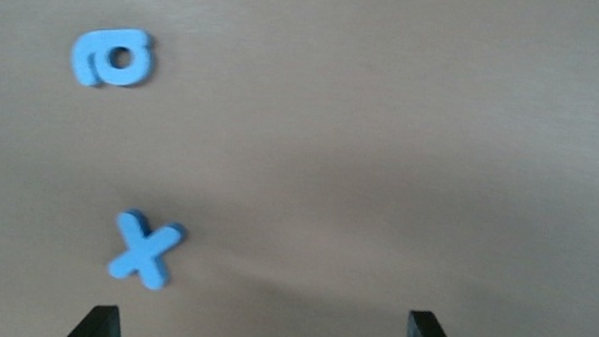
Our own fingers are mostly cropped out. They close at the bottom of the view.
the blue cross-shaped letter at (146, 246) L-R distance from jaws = Left by 5.7cm.
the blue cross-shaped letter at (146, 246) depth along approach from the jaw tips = 5.8cm.
